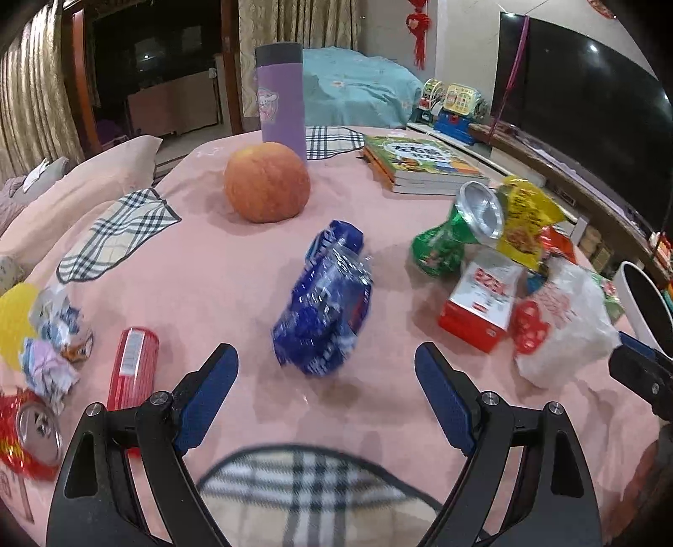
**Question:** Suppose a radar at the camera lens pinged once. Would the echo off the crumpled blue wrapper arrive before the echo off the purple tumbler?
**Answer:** Yes.

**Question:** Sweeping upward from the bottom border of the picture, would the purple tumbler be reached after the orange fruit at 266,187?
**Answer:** Yes.

